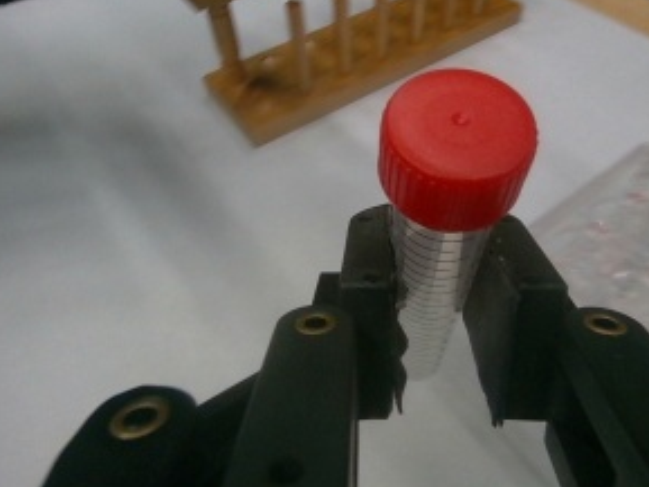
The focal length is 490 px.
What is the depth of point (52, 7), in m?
0.394
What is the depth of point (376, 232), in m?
0.090
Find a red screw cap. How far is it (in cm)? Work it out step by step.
Position in the image: (459, 124)
Edge pixels: (458, 70), (458, 230)
Span in the image = 230 - 70 = 160 px
Real span ~ 1.9 cm
Distance = focal length * real span / span in the image = 490 * 1.9 / 160 = 5.8 cm
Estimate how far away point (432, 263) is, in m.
0.071
